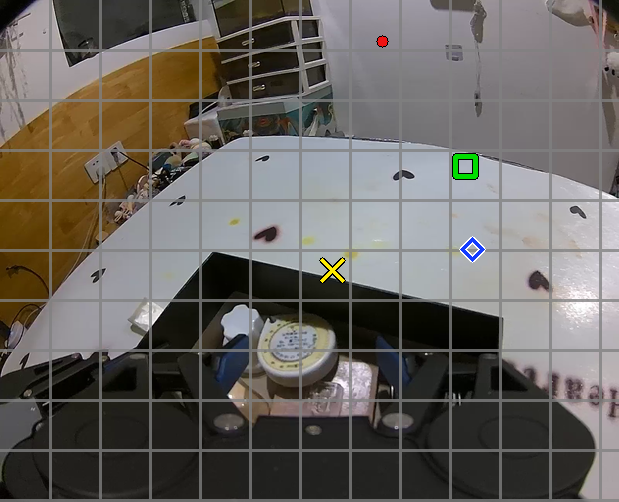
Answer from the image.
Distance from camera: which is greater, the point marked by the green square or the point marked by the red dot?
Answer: point marked by the red dot
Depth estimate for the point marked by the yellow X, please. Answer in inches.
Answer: 10.5
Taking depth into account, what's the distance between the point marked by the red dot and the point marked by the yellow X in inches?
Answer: 36.8
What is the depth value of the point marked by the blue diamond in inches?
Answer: 10.0
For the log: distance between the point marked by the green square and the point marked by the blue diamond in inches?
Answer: 7.1
